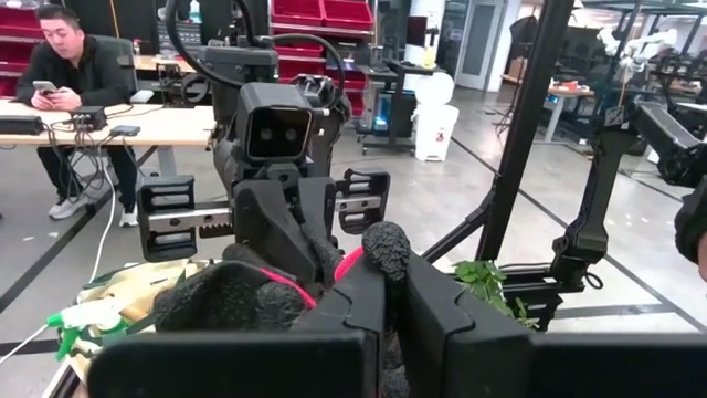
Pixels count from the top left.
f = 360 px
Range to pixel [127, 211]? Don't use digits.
Two hundred forty-five centimetres
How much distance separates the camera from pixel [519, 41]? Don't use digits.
Five hundred twenty centimetres
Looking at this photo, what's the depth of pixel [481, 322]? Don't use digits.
Six centimetres
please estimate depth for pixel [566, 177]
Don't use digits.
Four hundred five centimetres
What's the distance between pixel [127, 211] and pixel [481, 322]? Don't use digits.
Two hundred eighty-seven centimetres
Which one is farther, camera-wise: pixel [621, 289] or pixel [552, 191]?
Pixel [552, 191]
